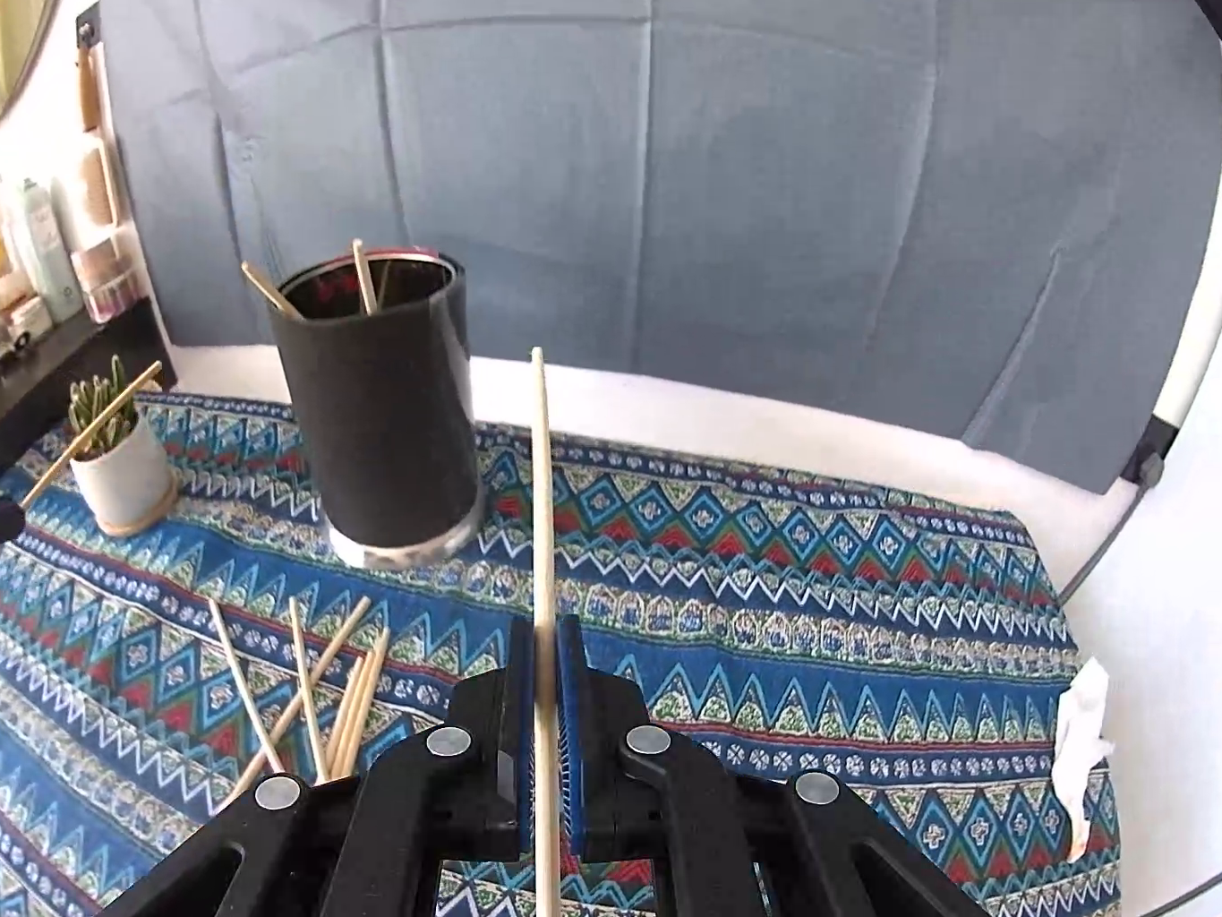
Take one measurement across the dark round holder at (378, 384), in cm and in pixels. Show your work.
Physical span ≈ 9.7 cm
Edge pixels: (295, 417), (470, 402)
Span in the image = sqrt((470 - 295)^2 + (417 - 402)^2) = 176 px
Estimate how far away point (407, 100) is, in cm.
34.7
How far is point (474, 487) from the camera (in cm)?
35.5
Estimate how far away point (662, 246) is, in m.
0.390
